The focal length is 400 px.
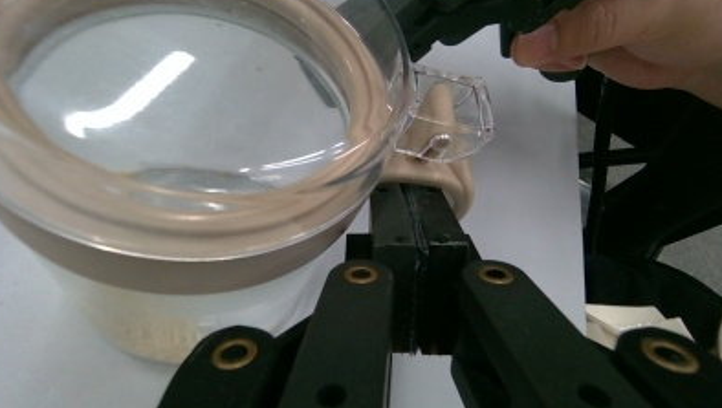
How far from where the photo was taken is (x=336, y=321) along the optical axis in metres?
0.06

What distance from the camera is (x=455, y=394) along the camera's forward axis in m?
0.15

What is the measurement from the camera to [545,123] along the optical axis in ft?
0.89

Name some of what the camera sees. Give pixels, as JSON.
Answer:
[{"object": "lid", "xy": [158, 105]}]

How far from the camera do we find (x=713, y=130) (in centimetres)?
28.4

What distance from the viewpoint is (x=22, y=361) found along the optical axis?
116mm

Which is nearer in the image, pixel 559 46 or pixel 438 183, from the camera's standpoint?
pixel 438 183

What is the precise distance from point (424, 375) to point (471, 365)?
90 millimetres

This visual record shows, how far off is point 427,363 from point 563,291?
0.298 ft

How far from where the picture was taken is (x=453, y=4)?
0.12 metres

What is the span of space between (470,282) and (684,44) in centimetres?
15.2

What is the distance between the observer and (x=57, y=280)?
0.414ft

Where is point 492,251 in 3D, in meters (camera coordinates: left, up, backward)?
(-0.066, -0.024, -0.200)

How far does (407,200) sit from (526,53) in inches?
3.31

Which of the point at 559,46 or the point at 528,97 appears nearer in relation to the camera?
the point at 559,46

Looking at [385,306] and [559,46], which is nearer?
[385,306]

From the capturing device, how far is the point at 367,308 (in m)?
0.07

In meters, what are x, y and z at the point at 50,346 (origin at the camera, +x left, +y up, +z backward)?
(0.095, -0.044, -0.120)
